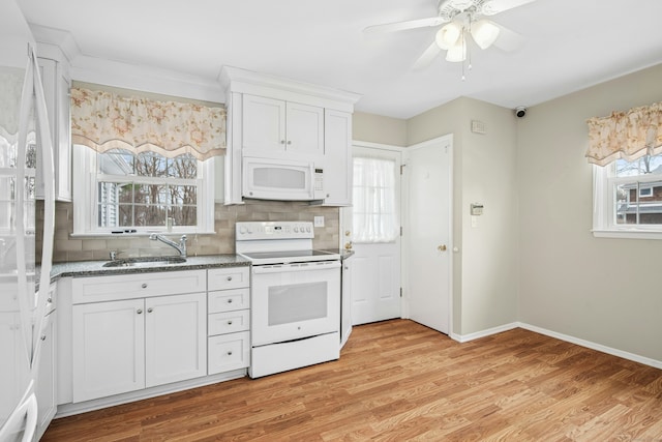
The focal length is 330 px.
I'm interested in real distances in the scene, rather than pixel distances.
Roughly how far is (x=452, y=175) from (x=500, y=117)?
88 cm

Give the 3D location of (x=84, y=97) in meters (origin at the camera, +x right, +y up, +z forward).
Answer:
(-1.86, 0.93, 2.48)

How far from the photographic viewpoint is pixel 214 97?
9.64ft

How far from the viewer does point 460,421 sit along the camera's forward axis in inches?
78.2

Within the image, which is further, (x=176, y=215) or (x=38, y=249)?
(x=176, y=215)

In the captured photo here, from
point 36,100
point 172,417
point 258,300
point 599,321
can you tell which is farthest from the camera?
point 599,321

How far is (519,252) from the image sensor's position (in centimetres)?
369

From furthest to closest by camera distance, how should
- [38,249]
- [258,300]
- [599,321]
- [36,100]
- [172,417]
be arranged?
[599,321], [258,300], [172,417], [38,249], [36,100]

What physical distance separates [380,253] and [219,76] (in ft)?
8.01

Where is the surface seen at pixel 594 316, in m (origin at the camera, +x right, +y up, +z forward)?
(2.41, -0.87, 3.02)

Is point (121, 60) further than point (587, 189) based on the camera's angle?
No

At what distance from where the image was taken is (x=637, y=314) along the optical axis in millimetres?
2729

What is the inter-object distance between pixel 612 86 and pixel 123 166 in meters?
4.23

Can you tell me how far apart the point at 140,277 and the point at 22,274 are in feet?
5.17

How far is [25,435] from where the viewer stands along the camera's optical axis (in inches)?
27.6

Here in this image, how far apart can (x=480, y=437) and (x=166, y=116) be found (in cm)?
315

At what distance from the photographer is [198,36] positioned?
2.23 meters

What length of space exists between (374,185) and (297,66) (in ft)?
5.36

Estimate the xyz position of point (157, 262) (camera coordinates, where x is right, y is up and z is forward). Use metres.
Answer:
(-1.34, -0.32, 2.54)

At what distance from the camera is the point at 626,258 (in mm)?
2793

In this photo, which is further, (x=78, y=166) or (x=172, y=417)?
(x=78, y=166)

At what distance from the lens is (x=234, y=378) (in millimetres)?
2504

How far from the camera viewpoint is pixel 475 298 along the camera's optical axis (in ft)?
11.0
